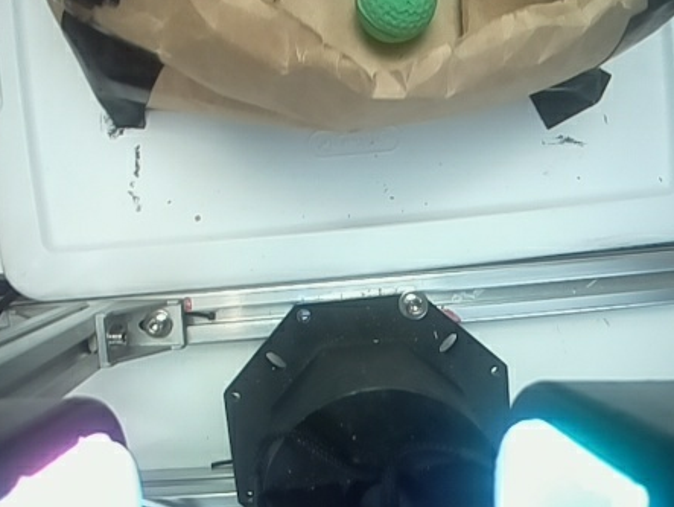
Input: How much distance separates the camera from the metal rail at (473, 283)? Roughly is fine.
Output: 28 centimetres.
Input: Give me the direct distance from point (29, 279) to the white board at (413, 186). Roughly is fine.
Output: 23 centimetres.
Input: What is the depth value of the white board at (413, 186)? Roughly is fine.
Output: 28 centimetres.
Input: Compute the norm of the vector from point (365, 238) to point (533, 271). Roughly is fine.
Output: 9 centimetres.
Input: depth of point (533, 271)
Roughly is fine.
Output: 28 centimetres.
